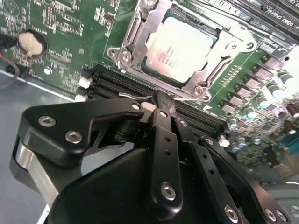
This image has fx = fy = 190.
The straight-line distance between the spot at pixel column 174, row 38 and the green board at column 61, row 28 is 0.094 meters.
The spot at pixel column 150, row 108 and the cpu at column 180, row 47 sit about 0.055 meters from each other.
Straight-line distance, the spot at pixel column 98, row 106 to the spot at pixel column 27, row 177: 0.042 meters.
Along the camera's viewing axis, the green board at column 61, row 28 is 0.152 meters out.
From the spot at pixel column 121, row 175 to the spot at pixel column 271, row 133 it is 0.191 meters.
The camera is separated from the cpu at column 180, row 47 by 0.142 meters.
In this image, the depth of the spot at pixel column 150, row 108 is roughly 0.127 meters.
